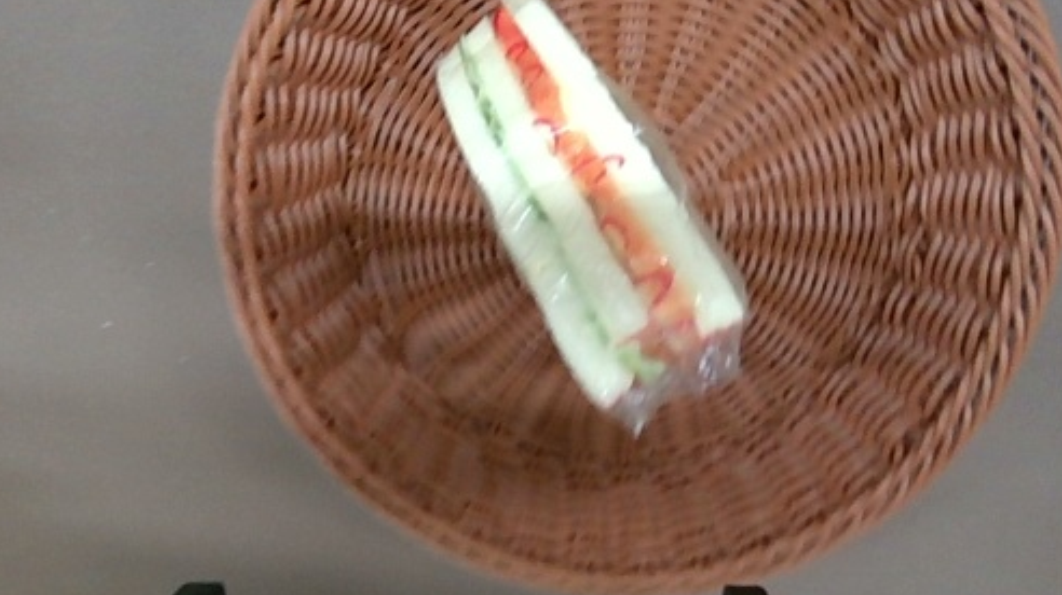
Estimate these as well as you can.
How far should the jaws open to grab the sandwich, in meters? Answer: About 0.055 m.
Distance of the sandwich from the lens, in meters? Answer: About 0.239 m.
